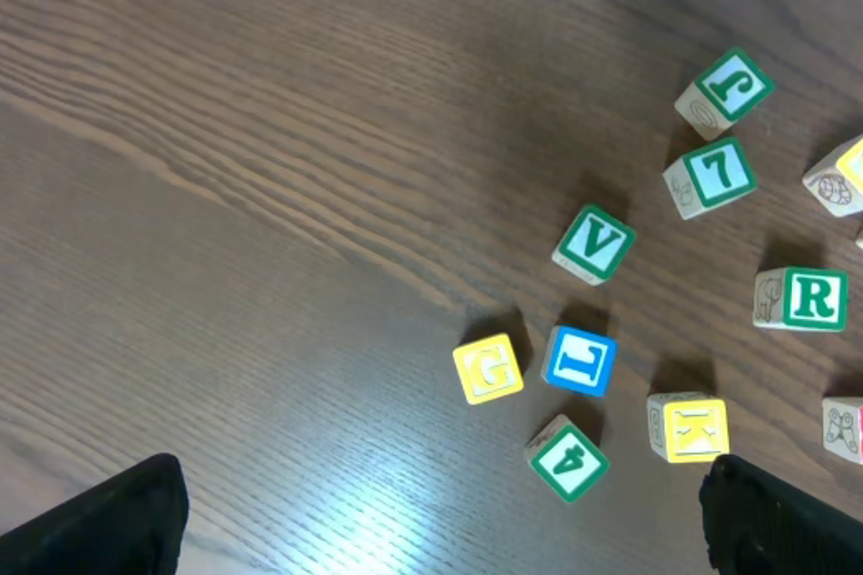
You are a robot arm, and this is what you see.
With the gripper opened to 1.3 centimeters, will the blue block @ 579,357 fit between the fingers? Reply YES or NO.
NO
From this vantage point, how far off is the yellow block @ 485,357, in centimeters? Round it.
28 centimeters
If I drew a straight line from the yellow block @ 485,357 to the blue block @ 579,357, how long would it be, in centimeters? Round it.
5 centimeters
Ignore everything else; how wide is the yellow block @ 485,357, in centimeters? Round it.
3 centimeters
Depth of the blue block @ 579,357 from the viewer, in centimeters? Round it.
27 centimeters
